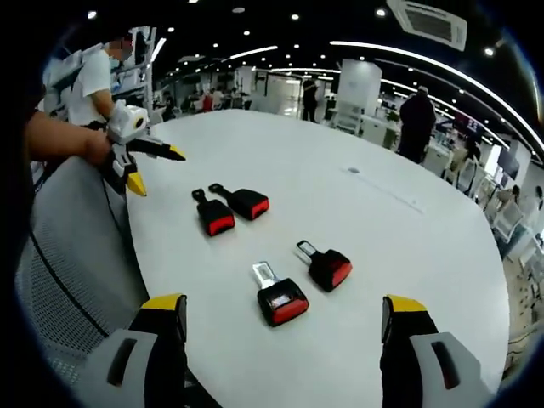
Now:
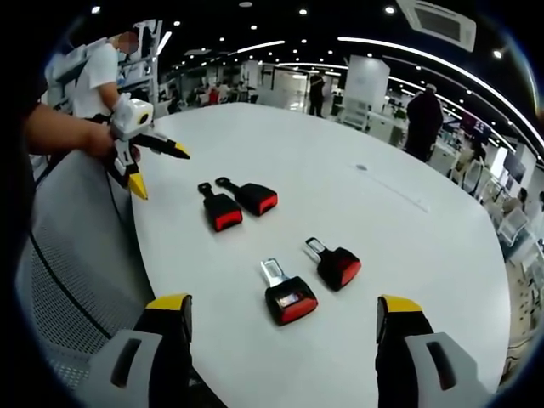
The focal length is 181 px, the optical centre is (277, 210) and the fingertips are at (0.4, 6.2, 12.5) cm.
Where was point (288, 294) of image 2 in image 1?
[279, 295]
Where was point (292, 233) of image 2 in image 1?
[284, 236]
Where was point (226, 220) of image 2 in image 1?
[219, 225]
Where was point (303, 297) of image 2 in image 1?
[294, 298]
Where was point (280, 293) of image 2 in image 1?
[272, 295]
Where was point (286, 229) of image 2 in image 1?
[278, 233]
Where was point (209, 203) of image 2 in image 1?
[202, 209]
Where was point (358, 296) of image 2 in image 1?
[350, 296]
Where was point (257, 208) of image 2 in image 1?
[249, 213]
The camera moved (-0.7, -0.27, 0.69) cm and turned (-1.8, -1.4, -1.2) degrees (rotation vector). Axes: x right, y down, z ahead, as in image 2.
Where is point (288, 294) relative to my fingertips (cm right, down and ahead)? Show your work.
Match in image 1: (279, 295)
Lens distortion: small
Corrected for the turn = (279, 295) rotated by (1.8, 1.4, 1.2) degrees = (282, 288)
Disparity in x = 282 - 288 = -6 px, too small to triangulate
Depth ≈ 18.6 cm
Right of the camera ≈ 1.1 cm
Down from the camera ≈ 9.3 cm
Offset = (right, down, depth) - fingertips = (1.1, 9.3, 18.6) - (0.4, 6.2, 12.5) = (0.7, 3.1, 6.1) cm
Is that point where the fingertips would close? no
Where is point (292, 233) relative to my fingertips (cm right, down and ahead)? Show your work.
Match in image 1: (284, 236)
Lens distortion: small
Corrected for the turn = (284, 236) rotated by (1.8, 1.4, 1.2) degrees = (288, 230)
Disparity in x = 288 - 292 = -4 px, too small to triangulate
Depth ≈ 29.9 cm
Right of the camera = (x - centre x) · depth / focal length = (292 - 277) · 29.9 / 181 = 2.5 cm
Down from the camera = (y - centre y) · depth / focal length = (233 - 210) · 29.9 / 181 = 3.8 cm
Offset = (right, down, depth) - fingertips = (2.5, 3.8, 29.9) - (0.4, 6.2, 12.5) = (2.1, -2.4, 17.4) cm
Is that point where the fingertips would close? no
